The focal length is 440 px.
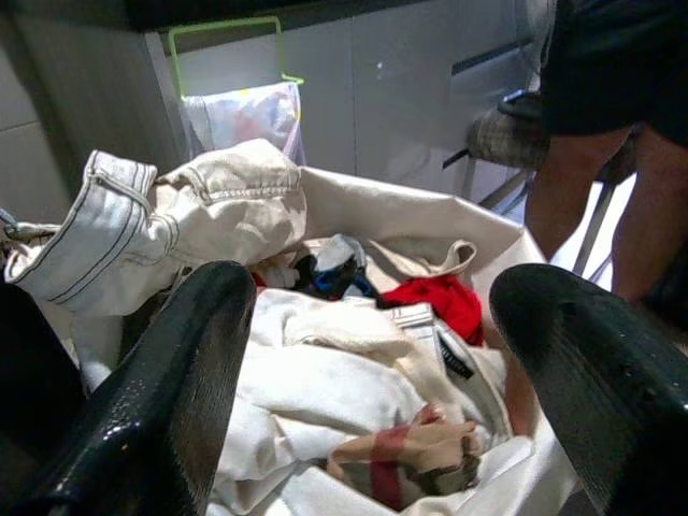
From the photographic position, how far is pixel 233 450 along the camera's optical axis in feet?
0.750

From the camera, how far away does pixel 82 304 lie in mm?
295

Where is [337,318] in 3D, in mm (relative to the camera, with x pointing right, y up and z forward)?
(-5, -49, 335)

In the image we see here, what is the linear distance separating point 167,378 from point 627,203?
40.34 inches

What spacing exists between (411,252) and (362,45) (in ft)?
1.575

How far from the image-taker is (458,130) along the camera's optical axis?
110.8 cm

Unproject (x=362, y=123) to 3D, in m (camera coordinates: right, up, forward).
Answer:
(0.038, 0.259, 0.854)

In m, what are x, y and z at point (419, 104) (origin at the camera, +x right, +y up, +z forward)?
(0.169, 0.332, 0.960)

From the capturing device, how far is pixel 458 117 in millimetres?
1087

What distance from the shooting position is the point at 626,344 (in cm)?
6.4

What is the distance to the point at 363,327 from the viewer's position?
33.0 cm

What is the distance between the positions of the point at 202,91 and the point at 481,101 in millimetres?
791

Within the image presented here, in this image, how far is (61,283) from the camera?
278 millimetres

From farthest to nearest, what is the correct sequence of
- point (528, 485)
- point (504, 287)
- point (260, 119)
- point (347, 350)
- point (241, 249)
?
1. point (260, 119)
2. point (241, 249)
3. point (347, 350)
4. point (528, 485)
5. point (504, 287)

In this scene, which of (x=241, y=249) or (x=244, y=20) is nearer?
(x=241, y=249)

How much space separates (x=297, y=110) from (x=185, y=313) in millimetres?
583

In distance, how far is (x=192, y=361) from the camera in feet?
0.212

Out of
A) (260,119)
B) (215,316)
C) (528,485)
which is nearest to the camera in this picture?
(215,316)

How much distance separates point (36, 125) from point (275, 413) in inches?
38.97

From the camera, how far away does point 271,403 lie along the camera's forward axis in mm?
252

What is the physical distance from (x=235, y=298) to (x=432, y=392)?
26.2 centimetres

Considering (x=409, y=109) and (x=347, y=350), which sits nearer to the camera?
(x=347, y=350)

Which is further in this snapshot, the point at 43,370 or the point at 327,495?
the point at 43,370
